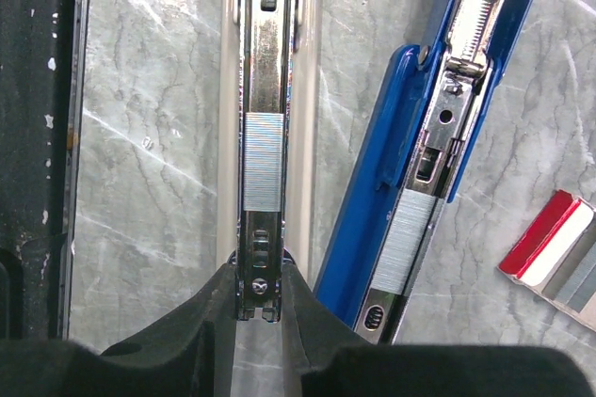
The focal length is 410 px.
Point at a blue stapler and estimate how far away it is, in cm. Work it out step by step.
Location: (444, 72)
Edge pixels: (365, 136), (461, 175)
Size in the image = √((461 - 365)² + (175 - 136)²) = 104 px
Actual size ≈ 3.3 cm
Depth = focal length · actual size / size in the image = 410 · 3.3 / 104 = 13.0 cm
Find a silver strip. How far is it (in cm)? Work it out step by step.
Location: (265, 129)
Edge pixels: (262, 211), (264, 113)
Size in the image = √((264 - 262)² + (211 - 113)²) = 98 px
Actual size ≈ 3.1 cm
Depth = focal length · actual size / size in the image = 410 · 3.1 / 98 = 13.0 cm
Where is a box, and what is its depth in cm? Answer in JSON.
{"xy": [581, 259], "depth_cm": 15.6}
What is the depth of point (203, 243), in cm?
16.6
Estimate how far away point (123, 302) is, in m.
0.174
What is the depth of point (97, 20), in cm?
14.5
